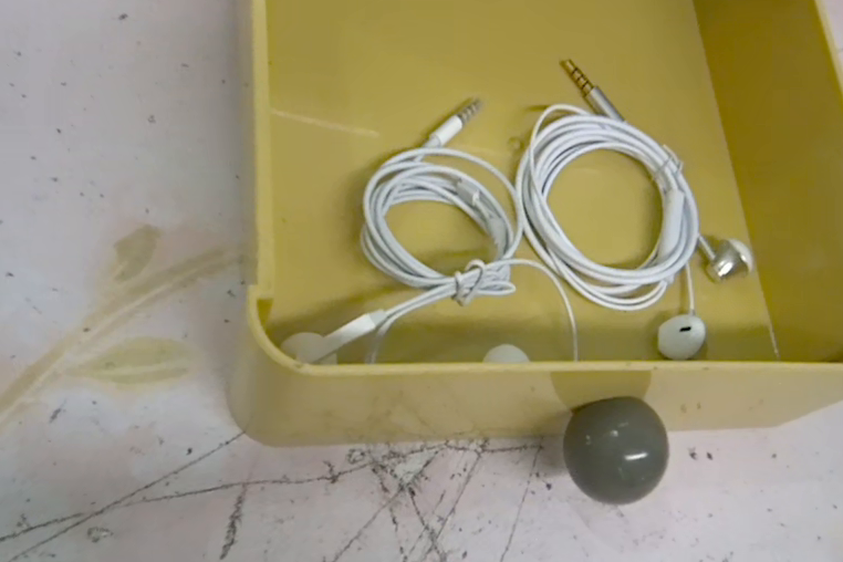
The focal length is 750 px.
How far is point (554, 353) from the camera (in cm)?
24.5
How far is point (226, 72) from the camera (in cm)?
23.8
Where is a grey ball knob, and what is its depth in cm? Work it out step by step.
Pixel: (617, 434)
Edges: (564, 461), (667, 440)
Apparent span = √((667 − 564)² + (461 − 440)²) = 105 px
True span ≈ 2.8 cm
Distance = focal length × true span ÷ apparent span = 750 × 2.8 ÷ 105 = 20.0 cm
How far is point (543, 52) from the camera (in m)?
0.283
